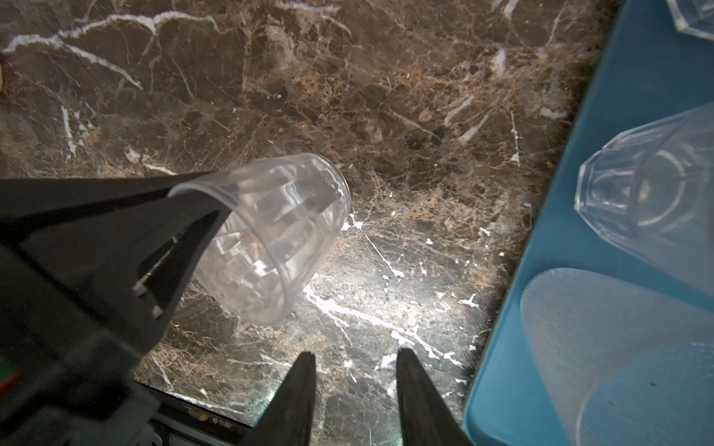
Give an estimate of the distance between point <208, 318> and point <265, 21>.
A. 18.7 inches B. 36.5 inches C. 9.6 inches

C.

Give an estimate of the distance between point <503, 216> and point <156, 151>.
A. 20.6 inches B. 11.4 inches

B.

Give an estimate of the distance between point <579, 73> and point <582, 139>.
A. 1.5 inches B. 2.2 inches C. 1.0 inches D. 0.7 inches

A.

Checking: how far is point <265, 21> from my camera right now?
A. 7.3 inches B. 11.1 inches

A.

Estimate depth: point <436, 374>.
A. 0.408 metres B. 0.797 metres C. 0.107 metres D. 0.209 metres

D.

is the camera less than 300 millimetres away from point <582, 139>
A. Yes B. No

A.

